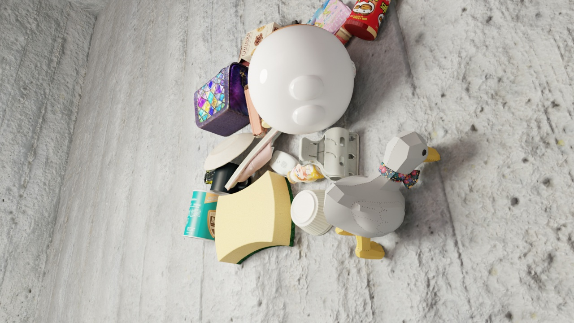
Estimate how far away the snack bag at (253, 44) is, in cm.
137.0
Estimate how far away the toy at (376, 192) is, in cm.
81.2
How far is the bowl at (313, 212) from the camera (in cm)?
99.6
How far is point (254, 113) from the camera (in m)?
1.244
